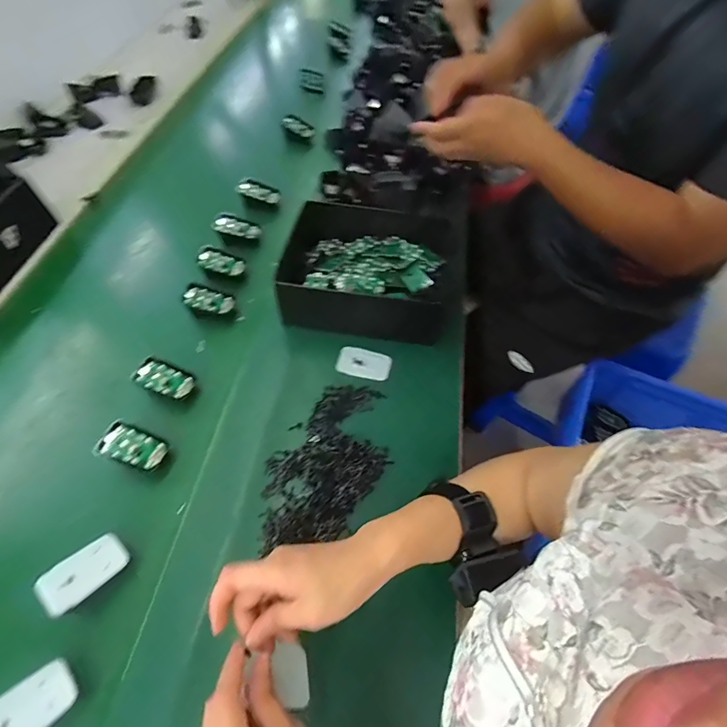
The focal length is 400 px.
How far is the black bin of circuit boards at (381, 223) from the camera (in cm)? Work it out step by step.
Edge pixels: (276, 272), (464, 272)
True size ≈ 29.3 cm
Size in pixels = 464 - 276 = 188 px
Distance = focal length × true size / size in pixels = 400 × 29.3 / 188 = 62.3 cm
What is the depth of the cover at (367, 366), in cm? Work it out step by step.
Edge pixels: (337, 358), (390, 370)
True size ≈ 7.7 cm
Size in pixels = √((390 - 337)² + (370 - 358)²) = 54 px
Distance = focal length × true size / size in pixels = 400 × 7.7 / 54 = 57.0 cm
